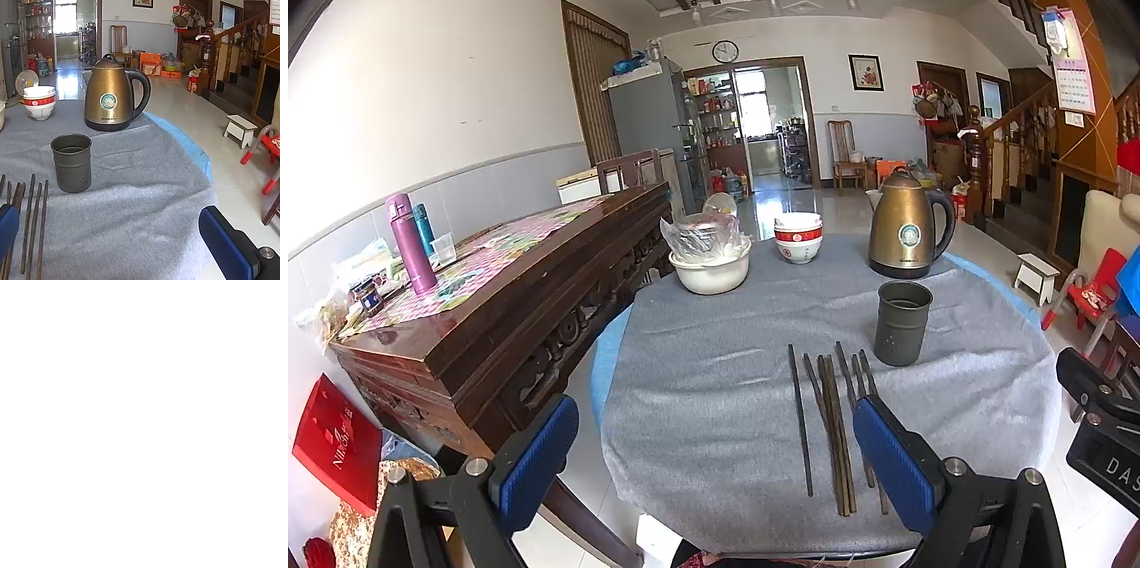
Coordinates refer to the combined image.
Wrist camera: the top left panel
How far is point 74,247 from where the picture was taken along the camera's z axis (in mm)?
311

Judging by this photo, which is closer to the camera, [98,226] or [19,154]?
[98,226]

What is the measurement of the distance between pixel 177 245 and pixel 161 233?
0.04m

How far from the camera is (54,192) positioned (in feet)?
1.38

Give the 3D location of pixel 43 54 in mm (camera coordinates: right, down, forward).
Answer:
(-2039, -1871, 4111)

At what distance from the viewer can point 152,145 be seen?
0.63 metres

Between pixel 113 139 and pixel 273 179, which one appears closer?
pixel 113 139

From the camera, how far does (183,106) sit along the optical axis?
9.486ft

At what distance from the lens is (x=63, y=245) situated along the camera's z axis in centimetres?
31.1

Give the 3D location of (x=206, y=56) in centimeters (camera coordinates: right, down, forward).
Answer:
(108.0, -129.6, 314.7)

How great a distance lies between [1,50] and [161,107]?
2.20m

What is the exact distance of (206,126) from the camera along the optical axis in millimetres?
2345

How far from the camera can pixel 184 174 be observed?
51.1 cm

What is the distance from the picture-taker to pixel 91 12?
422.4 centimetres

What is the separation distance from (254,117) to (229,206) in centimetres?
141.9

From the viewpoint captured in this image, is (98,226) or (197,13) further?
(197,13)

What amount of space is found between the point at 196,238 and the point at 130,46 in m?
4.85
